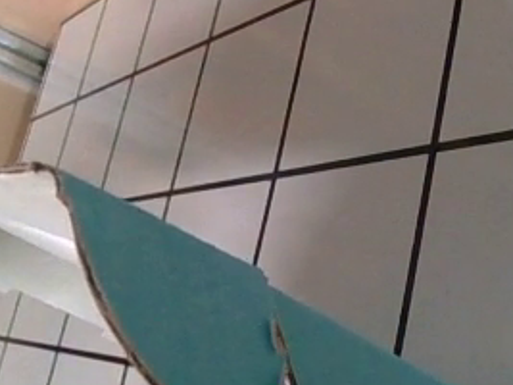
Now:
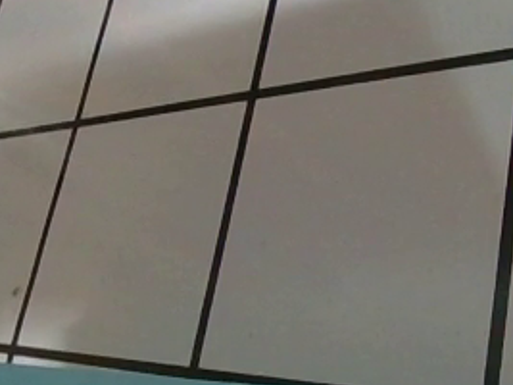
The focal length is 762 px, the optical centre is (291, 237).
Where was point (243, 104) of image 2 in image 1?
[424, 157]
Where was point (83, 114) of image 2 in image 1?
[280, 166]
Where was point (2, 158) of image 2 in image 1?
[213, 205]
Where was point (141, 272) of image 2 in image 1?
[338, 312]
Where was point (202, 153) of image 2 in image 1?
[389, 201]
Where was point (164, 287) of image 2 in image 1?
[359, 326]
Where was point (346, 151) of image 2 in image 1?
out of view
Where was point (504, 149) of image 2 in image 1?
out of view
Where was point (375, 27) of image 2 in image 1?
out of view
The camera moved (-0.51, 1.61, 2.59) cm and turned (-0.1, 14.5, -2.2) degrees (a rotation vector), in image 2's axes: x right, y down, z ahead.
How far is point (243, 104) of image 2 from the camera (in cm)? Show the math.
Same point in image 1: (424, 157)
Lens distortion: small
With the camera's turn undone = (424, 157) rotated by (0.1, -14.5, 2.2) degrees = (233, 158)
Parallax in y = 158 - 104 = 54 px
Pixels from centre = 158 - 237 = -79 px
Depth = (focal length * move down - pixels from centre * move ahead) / parallax = (762 * 1.61 - (-79) * 2.59) / 54 = (1226.82 - (-204.61)) / 54 = 1431.43 / 54 = 26.5 cm
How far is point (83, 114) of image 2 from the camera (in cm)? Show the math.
Same point in image 1: (280, 166)
Lens distortion: small
With the camera's turn undone = (280, 166) rotated by (0.1, -14.5, 2.2) degrees = (85, 158)
Parallax in y = 158 - 114 = 44 px
Pixels from centre = 158 - 237 = -79 px
Depth = (focal length * move down - pixels from centre * move ahead) / parallax = (762 * 1.61 - (-79) * 2.59) / 44 = (1226.82 - (-204.61)) / 44 = 1431.43 / 44 = 32.5 cm
